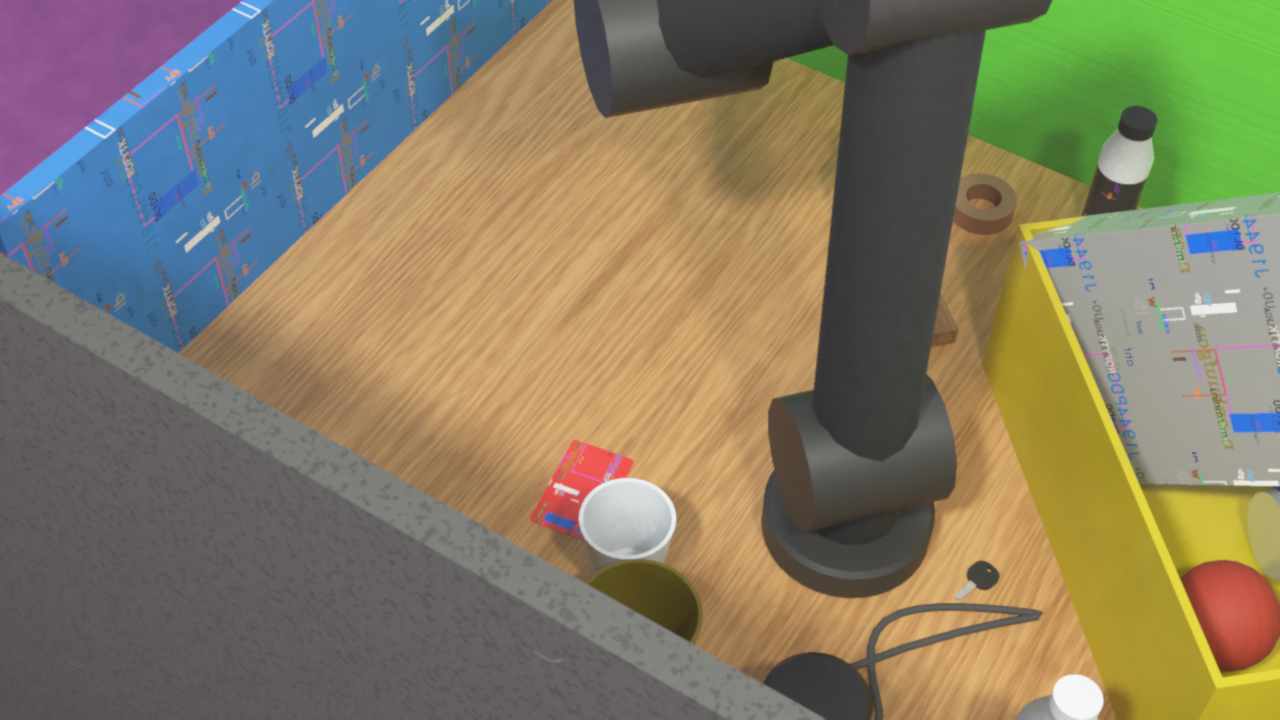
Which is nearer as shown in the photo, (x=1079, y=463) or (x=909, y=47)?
(x=909, y=47)

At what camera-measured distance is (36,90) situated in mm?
3007

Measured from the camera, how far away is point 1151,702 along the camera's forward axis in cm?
116.1

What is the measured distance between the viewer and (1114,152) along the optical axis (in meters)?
1.45

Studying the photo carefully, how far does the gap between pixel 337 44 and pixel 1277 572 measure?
0.86 meters

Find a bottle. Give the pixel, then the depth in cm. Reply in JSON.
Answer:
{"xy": [1123, 164], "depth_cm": 144.3}

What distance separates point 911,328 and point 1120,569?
24.4 cm

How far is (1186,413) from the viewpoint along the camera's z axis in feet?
4.09

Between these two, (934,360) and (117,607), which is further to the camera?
(934,360)

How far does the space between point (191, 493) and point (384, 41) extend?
30.88 inches

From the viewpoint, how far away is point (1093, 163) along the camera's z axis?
5.703 ft

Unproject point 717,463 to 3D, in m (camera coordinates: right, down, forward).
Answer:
(0.062, 0.083, 1.367)

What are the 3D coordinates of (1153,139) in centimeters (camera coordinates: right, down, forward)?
(50.5, -21.7, 167.6)

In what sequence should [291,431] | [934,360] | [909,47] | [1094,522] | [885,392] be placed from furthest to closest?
[934,360] → [1094,522] → [885,392] → [909,47] → [291,431]

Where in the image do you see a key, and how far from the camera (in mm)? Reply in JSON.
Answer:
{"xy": [979, 578], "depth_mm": 1299}

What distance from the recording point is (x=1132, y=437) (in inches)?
50.76

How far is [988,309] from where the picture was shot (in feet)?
4.84

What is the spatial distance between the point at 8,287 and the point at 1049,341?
2.544 ft

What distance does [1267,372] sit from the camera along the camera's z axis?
118.9 centimetres
